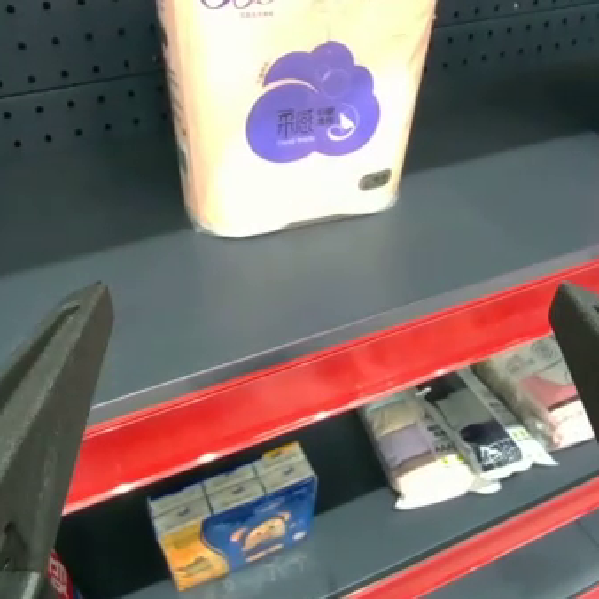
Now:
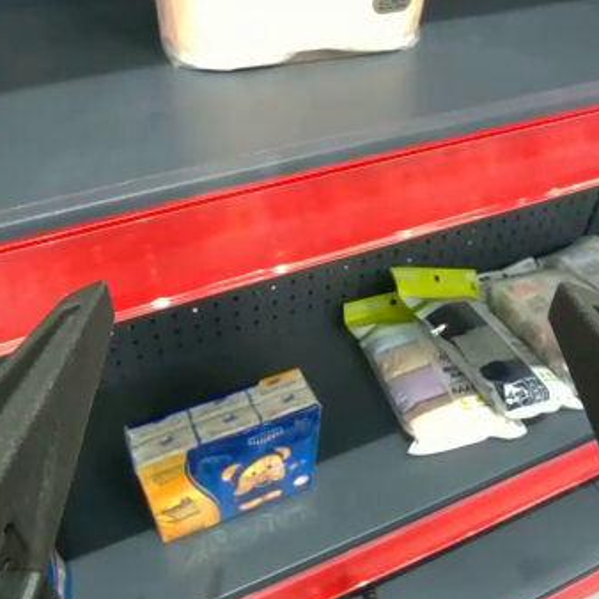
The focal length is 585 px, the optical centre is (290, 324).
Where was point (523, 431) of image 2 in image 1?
[498, 487]
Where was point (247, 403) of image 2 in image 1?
[252, 475]
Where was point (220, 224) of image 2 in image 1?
[238, 398]
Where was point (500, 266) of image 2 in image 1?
hidden
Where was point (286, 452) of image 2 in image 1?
[286, 516]
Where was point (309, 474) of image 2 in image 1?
[306, 529]
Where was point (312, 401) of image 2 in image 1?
[310, 473]
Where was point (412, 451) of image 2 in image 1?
[398, 505]
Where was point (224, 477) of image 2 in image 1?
[233, 538]
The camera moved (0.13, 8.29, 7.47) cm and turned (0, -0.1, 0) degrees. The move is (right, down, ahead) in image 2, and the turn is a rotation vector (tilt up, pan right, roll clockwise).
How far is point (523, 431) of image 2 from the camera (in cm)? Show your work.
In image 1: (498, 487)
Lens distortion: small
Corrected for the turn = (498, 487) rotated by (0, 0.1, 0) degrees = (499, 487)
Disparity in y = 487 − 431 = 56 px
Pixels from centre = 487 − 324 = 163 px
Depth = (focal length × move down − pixels from centre × move ahead) / disparity = (585 × 8.29 − 163 × 7.47) / 56 = (4849.65 − 1217.61) / 56 = 3632.04 / 56 = 64.9 cm
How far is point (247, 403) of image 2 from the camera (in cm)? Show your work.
In image 1: (252, 475)
Lens distortion: small
Corrected for the turn = (252, 475) rotated by (0, 0.1, 0) degrees = (253, 475)
Disparity in y = 475 − 403 = 72 px
Pixels from centre = 475 − 324 = 151 px
Depth = (focal length × move down − pixels from centre × move ahead) / disparity = (585 × 8.29 − 151 × 7.47) / 72 = (4849.65 − 1127.97) / 72 = 3721.68 / 72 = 51.7 cm
